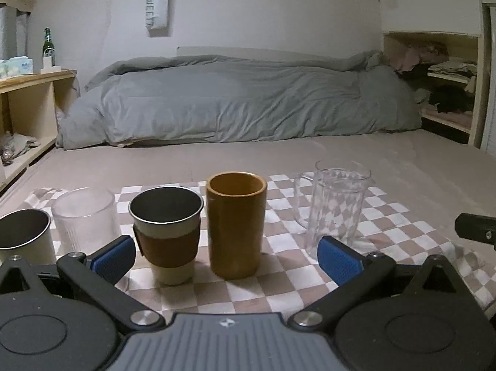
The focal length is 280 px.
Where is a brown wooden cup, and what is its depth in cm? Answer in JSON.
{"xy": [236, 223], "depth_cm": 30.0}
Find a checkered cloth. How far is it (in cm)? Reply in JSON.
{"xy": [286, 258], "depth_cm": 36.2}
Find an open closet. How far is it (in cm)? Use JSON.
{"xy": [445, 88], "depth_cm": 128.6}
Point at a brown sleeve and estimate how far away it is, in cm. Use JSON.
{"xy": [169, 251], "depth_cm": 28.5}
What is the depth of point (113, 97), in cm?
103.9
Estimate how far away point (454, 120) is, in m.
1.16
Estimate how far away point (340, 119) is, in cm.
123.3
